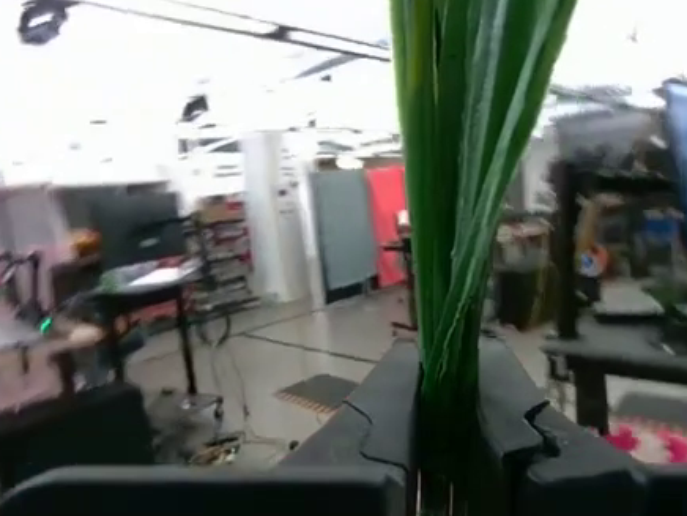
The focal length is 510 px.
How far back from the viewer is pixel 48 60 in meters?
3.96

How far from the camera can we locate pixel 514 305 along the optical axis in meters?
4.48

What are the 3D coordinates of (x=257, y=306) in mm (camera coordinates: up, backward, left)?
(-591, -6229, 1017)

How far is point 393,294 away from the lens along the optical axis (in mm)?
6138

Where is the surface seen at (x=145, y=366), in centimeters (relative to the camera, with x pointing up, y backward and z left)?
(-91.0, -436.2, 163.8)

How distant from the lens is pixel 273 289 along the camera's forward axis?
19.983 ft

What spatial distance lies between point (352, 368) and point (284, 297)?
2.27m

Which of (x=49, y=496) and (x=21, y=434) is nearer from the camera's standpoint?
(x=49, y=496)

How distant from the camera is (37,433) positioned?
233.5 cm

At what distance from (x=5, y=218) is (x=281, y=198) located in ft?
9.76

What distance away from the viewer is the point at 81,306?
3078mm

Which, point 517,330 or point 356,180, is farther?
point 356,180

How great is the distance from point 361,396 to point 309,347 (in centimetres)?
469.1

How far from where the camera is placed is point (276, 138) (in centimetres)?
577.7

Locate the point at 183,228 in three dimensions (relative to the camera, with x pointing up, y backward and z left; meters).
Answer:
(0.186, -3.301, 0.997)

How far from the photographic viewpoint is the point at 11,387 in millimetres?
2655

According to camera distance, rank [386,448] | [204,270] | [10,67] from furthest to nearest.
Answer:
[10,67], [204,270], [386,448]

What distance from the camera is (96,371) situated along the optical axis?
2.86m

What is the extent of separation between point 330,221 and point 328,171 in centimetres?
58.8

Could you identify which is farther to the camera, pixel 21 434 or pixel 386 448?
pixel 21 434

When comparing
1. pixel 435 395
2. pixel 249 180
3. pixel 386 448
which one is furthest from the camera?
pixel 249 180

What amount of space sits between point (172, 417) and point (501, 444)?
3740 millimetres

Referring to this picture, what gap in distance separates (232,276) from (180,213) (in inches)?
104.81
